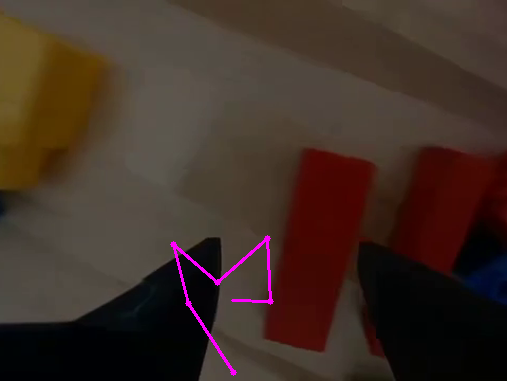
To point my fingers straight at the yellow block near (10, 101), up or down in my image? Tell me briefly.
Nudge it up.

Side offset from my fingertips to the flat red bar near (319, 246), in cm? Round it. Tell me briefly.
Looks like 1 cm right.

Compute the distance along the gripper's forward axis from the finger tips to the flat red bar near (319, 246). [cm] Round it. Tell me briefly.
It's 1 cm.

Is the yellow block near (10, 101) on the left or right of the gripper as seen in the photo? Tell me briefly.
Confirmed: left.

